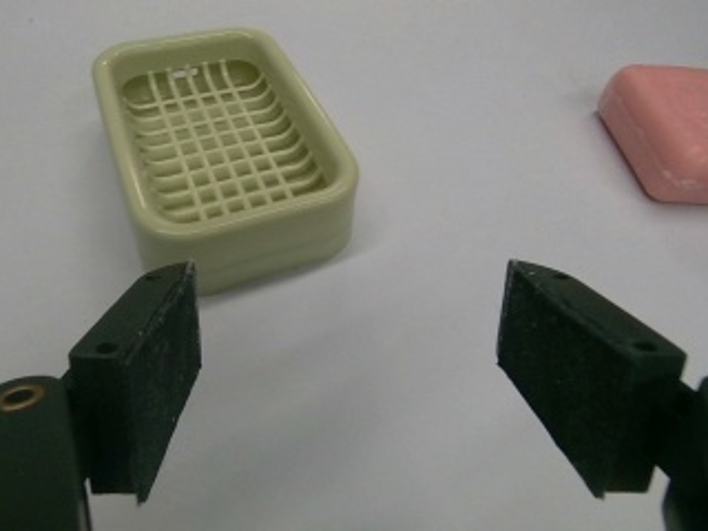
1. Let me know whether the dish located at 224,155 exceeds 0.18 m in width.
no
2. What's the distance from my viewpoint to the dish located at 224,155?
0.201 m
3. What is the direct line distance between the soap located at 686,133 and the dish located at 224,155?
0.206 m
